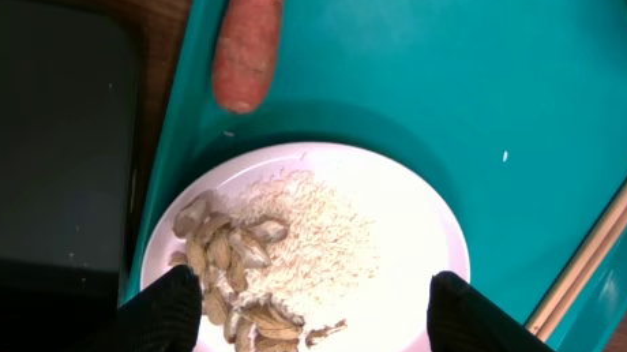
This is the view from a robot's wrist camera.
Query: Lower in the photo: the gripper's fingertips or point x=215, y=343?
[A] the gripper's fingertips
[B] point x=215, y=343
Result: B
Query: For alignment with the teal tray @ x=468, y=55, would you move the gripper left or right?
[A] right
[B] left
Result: A
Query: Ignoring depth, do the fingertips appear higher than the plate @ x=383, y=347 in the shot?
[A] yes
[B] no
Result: A
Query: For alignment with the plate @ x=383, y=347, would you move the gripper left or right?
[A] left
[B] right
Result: B
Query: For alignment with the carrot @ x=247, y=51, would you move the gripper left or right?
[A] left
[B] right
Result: A
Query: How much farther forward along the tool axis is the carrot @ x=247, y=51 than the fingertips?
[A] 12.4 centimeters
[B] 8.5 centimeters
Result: A
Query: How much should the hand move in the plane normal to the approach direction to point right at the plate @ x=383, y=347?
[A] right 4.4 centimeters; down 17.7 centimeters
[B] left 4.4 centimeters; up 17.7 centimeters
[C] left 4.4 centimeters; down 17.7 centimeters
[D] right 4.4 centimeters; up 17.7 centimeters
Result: A
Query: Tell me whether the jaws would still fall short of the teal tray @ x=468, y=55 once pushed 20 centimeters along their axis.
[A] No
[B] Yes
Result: A
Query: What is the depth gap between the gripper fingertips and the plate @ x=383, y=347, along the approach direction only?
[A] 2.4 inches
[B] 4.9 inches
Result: B
